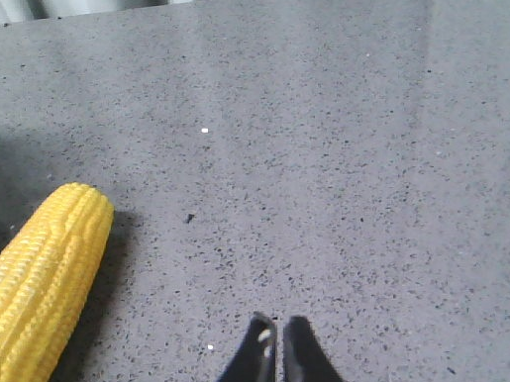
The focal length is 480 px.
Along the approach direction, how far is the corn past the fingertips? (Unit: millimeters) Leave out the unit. 97
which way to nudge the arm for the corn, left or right left
